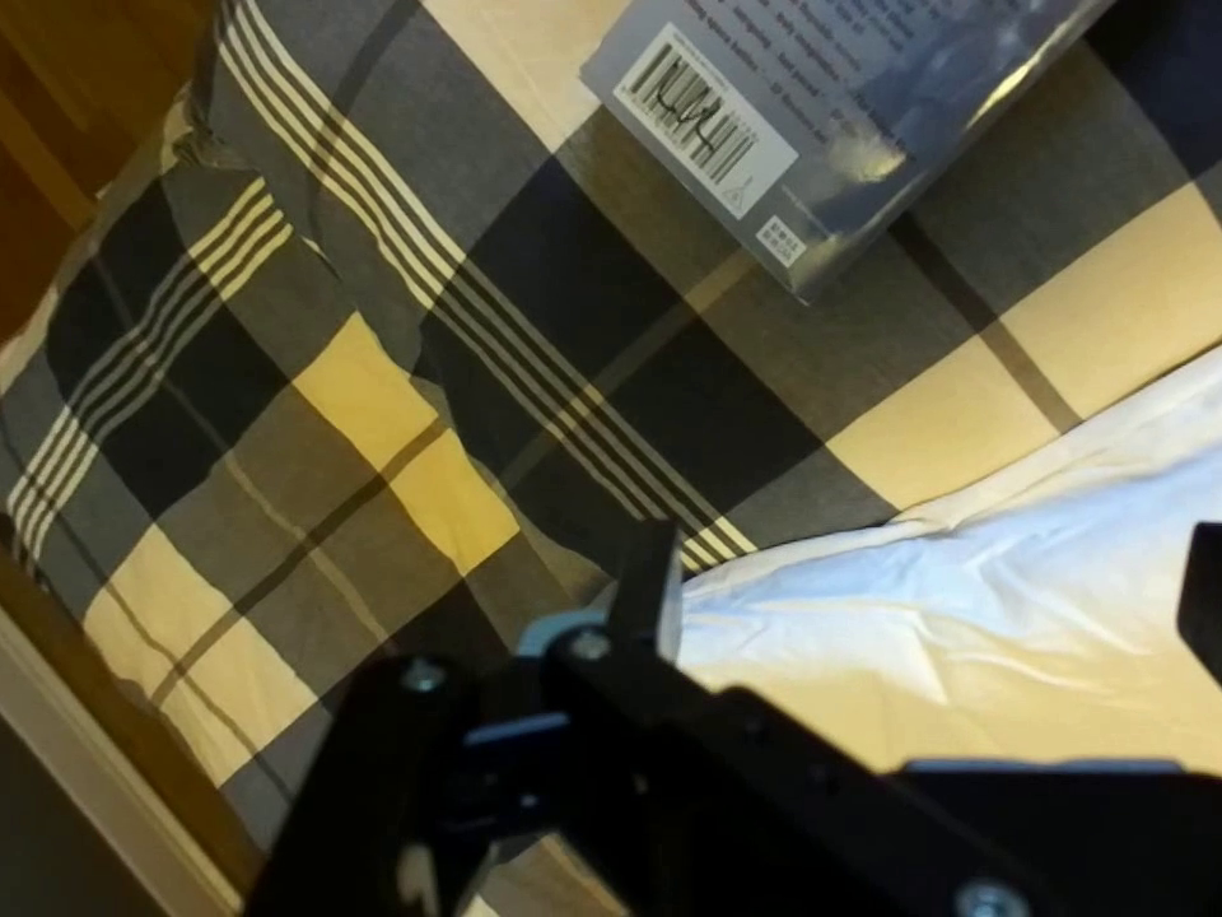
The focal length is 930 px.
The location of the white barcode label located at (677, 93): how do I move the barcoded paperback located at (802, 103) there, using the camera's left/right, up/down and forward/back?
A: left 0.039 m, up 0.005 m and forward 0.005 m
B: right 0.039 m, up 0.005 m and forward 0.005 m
A
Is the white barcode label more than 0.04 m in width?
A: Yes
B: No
B
